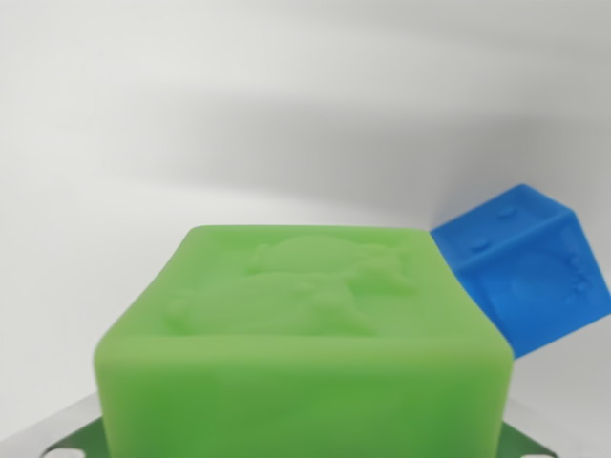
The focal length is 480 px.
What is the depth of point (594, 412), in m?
0.286
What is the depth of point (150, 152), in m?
0.245
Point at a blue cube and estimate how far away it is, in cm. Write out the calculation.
Location: (518, 253)
Edges: (490, 199), (561, 336)
Size in the image = √((561 - 490)² + (336 - 199)²) = 154 px
Actual size ≈ 7.2 cm
Distance from the camera = focal length · actual size / size in the image = 480 · 7.2 / 154 = 22.4 cm
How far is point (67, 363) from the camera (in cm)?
27.9
